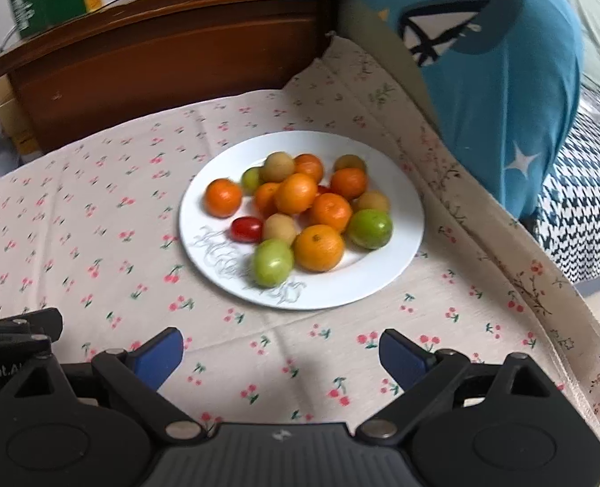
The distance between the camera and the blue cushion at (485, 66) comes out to 16 cm.
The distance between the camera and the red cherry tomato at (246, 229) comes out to 25 cm.
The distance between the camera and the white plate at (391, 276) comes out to 23 cm.
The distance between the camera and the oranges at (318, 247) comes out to 23 cm.
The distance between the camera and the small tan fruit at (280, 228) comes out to 24 cm.
